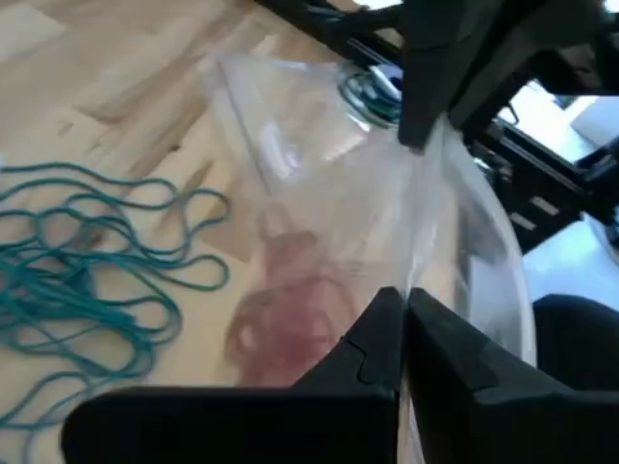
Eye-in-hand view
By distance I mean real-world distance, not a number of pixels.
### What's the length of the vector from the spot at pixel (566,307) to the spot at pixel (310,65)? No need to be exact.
~54 cm

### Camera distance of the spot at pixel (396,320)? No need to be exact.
~8 cm

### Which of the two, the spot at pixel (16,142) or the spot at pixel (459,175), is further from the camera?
the spot at pixel (16,142)

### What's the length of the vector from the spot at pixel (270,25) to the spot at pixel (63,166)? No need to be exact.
~32 cm

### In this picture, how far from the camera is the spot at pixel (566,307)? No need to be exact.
~63 cm

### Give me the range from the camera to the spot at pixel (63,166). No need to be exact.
~30 cm

